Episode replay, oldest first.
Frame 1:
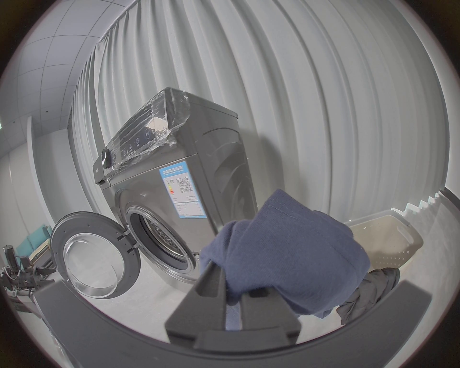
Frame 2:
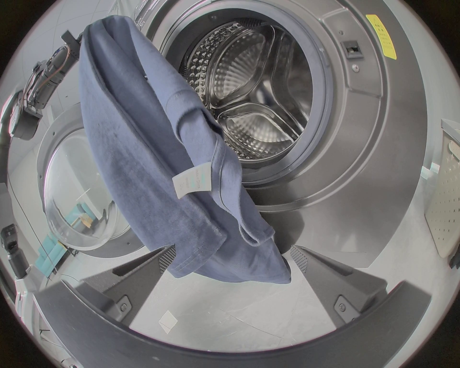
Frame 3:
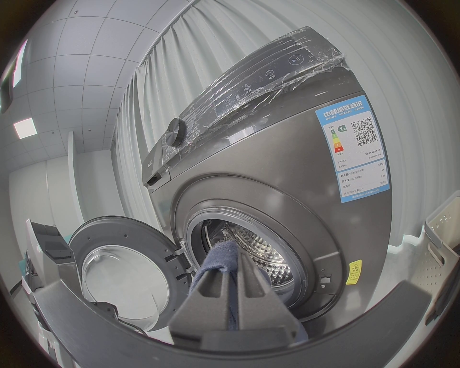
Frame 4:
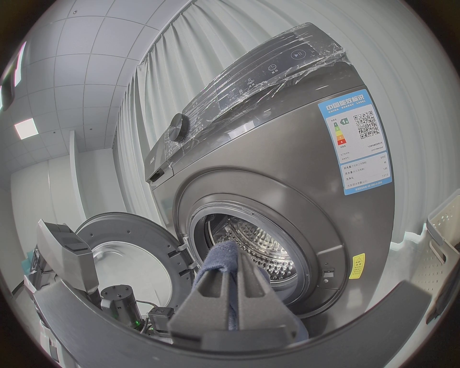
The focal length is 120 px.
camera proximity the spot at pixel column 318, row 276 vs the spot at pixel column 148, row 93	The spot at pixel column 318, row 276
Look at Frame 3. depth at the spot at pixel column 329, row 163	4.6 inches
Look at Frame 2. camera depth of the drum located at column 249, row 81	13.9 inches
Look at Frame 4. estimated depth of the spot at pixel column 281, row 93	4.9 inches
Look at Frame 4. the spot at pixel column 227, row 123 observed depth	7.0 inches
